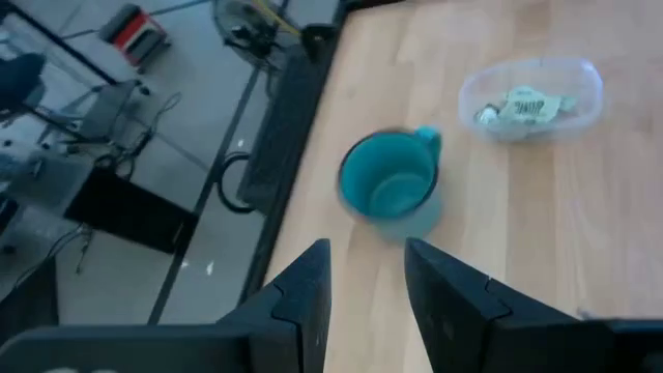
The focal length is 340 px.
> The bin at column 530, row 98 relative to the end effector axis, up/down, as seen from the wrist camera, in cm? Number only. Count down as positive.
-2.1
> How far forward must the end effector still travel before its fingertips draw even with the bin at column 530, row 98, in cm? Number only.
32.6
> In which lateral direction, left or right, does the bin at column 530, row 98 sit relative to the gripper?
right
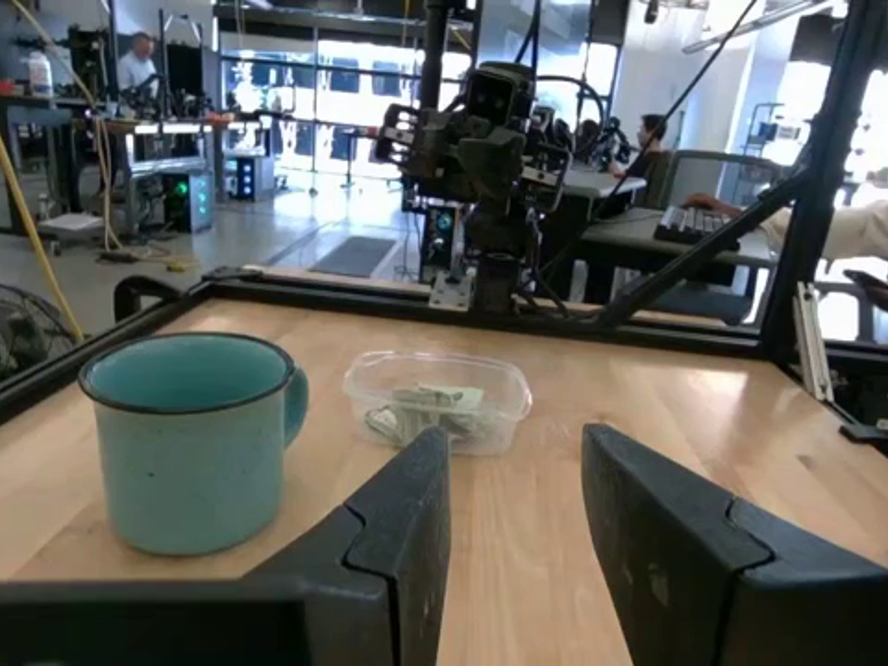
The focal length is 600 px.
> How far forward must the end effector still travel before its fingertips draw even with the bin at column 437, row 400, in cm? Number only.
32.0
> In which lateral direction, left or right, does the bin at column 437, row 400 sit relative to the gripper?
left
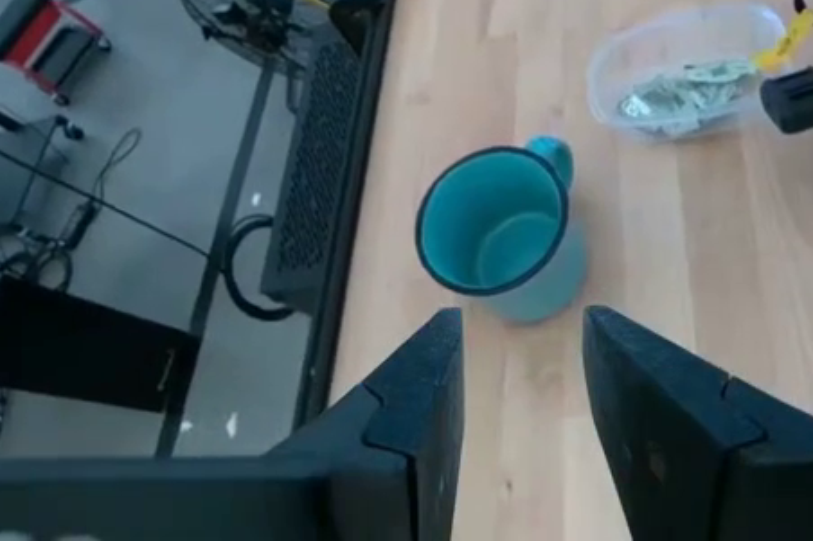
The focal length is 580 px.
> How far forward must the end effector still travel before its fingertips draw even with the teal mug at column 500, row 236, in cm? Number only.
35.8
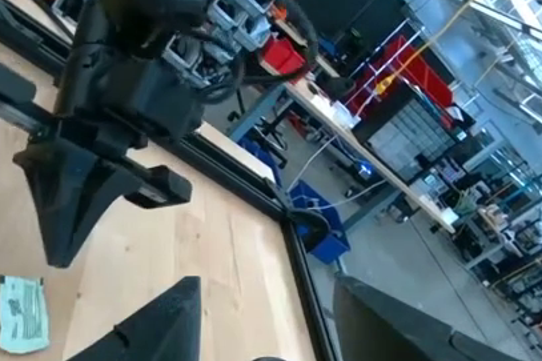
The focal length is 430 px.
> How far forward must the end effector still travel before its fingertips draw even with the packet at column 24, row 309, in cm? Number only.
16.4
